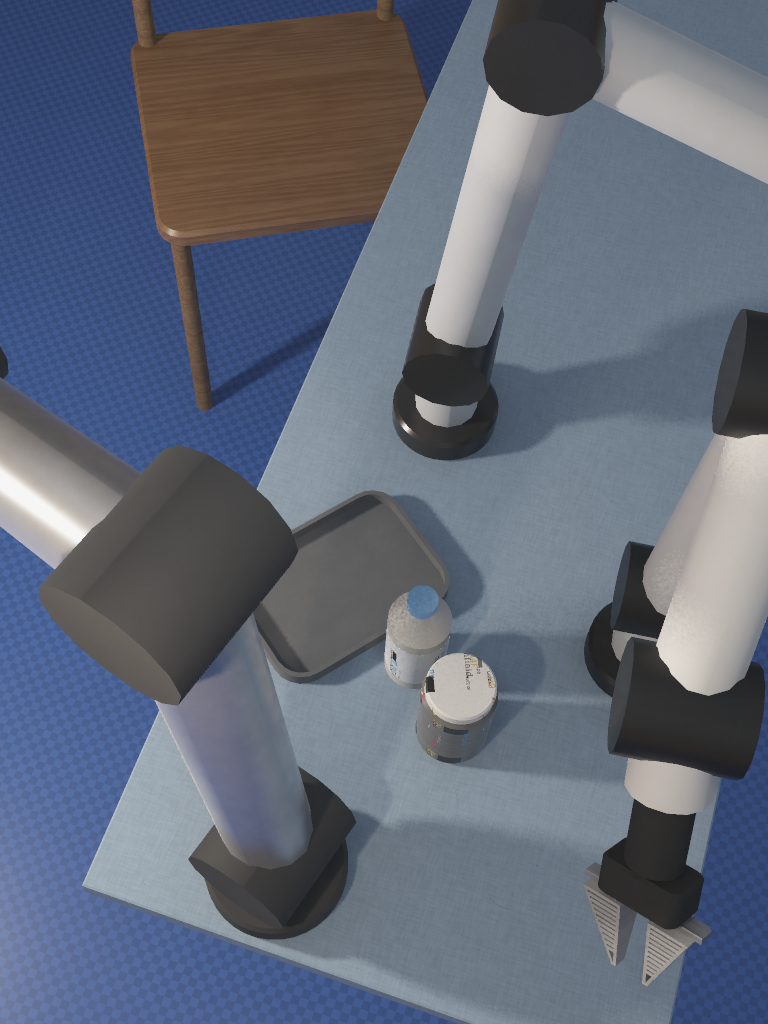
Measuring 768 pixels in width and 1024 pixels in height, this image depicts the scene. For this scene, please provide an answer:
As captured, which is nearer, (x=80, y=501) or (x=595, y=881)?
(x=80, y=501)

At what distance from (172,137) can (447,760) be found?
1.099 m

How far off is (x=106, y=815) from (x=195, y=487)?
129.4 cm

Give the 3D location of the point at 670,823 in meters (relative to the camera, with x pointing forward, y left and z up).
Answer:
(0.975, -0.212, -0.231)

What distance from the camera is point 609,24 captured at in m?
1.003

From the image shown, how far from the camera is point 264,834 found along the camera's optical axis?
1064 millimetres

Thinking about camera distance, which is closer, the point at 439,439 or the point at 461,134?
the point at 439,439

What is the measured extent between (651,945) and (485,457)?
642mm

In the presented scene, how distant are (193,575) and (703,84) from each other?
0.578 metres

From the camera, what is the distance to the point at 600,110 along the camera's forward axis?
1.791 meters

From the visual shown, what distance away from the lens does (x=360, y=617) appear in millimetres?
1408

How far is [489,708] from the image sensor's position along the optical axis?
4.054 feet

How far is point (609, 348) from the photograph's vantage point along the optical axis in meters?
1.597

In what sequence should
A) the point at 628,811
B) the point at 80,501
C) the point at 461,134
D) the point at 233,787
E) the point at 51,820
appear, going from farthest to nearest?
the point at 51,820, the point at 461,134, the point at 628,811, the point at 233,787, the point at 80,501

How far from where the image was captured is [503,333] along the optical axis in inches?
63.08

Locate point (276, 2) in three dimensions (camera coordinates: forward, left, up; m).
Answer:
(2.782, 0.227, 1.078)

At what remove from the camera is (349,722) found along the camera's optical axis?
4.441 ft

